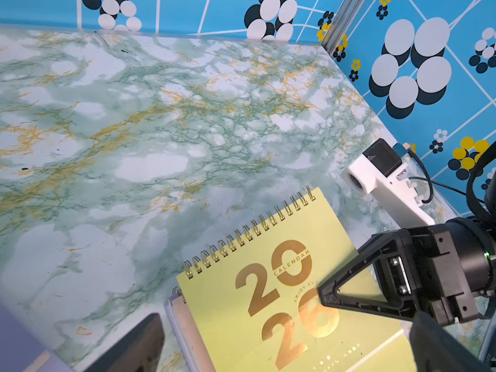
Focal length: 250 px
- In the photo, does the cover at (260,322) appear to the left of the hand?
= yes
- Compute the distance along the gripper's forward axis from the finger tips to the cover at (260,322). Use cm.
= 7.7
